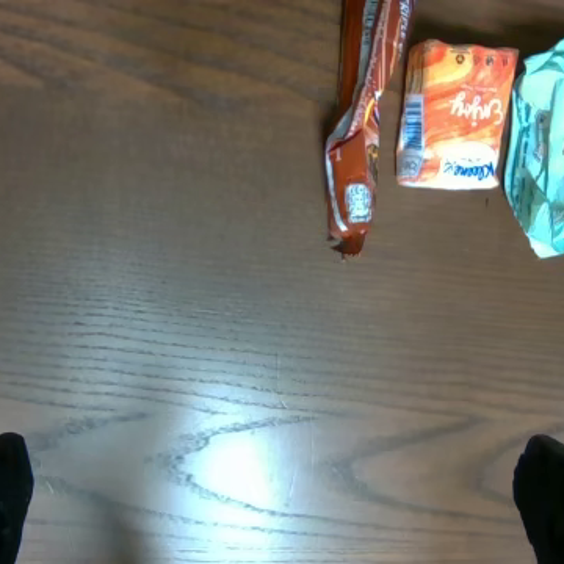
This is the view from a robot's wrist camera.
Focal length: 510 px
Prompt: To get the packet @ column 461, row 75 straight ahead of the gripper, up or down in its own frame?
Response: Up.

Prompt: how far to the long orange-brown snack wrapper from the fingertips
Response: Around 180 mm.

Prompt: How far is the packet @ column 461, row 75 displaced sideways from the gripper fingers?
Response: Right: 96 mm.

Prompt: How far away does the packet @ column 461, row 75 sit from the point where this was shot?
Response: Around 257 mm.

